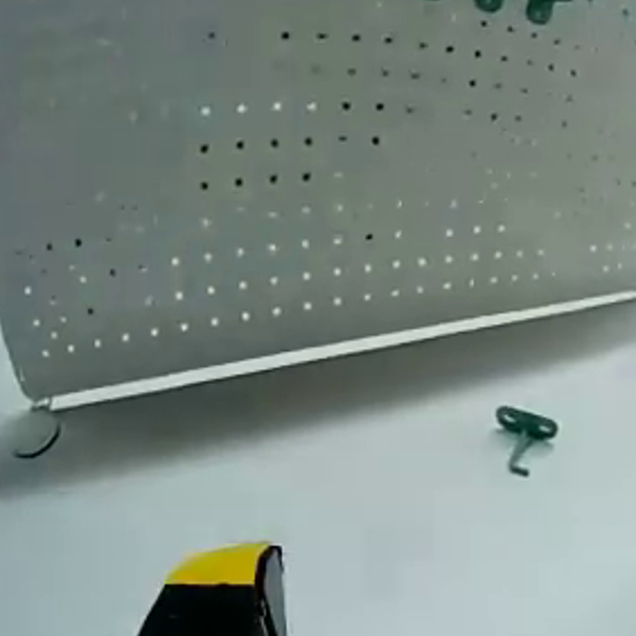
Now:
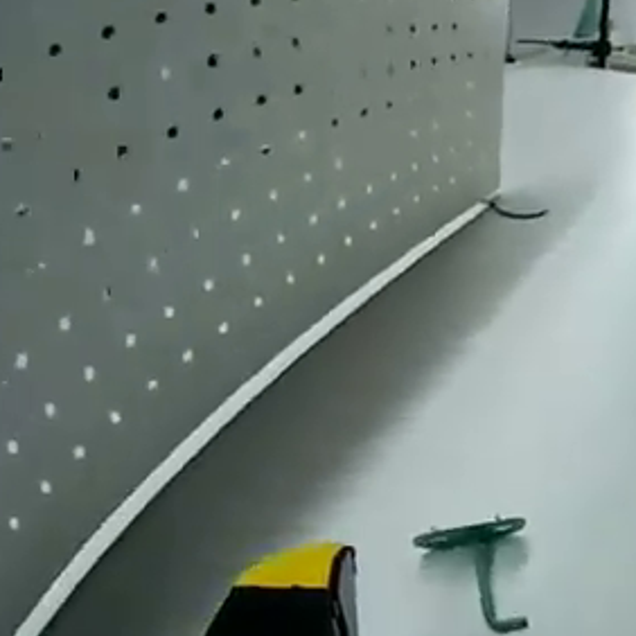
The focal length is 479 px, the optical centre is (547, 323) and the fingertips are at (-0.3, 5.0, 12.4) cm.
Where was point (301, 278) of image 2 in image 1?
[455, 289]
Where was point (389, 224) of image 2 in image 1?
[544, 280]
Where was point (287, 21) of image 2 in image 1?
[494, 127]
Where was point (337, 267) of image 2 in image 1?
[485, 293]
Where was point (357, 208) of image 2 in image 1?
[514, 261]
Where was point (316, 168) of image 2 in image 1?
[486, 225]
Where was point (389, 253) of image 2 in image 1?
[540, 299]
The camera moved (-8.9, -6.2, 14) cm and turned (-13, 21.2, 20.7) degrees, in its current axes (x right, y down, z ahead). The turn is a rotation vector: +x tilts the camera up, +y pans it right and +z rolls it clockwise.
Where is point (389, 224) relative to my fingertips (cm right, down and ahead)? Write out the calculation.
Match in image 1: (544, 280)
Lens distortion: too large to triangulate
Depth ≈ 31.9 cm
Right of the camera ≈ -11.2 cm
Down from the camera ≈ -7.0 cm
From the fingertips = (right, down, depth) - fingertips = (-11.2, -7.0, 31.9) - (-0.3, 5.0, 12.4) = (-10.9, -12.0, 19.5) cm
Would closing now pinch that exact spot? no
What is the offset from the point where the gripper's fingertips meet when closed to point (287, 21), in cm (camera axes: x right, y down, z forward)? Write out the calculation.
Match in image 1: (494, 127)
Lens distortion: too large to triangulate
Depth ≈ 17.6 cm
Right of the camera ≈ -12.9 cm
Down from the camera ≈ -15.0 cm
From the fingertips = (right, down, depth) - fingertips = (-12.9, -15.0, 17.6) - (-0.3, 5.0, 12.4) = (-12.6, -20.0, 5.2) cm
Would closing now pinch that exact spot? no
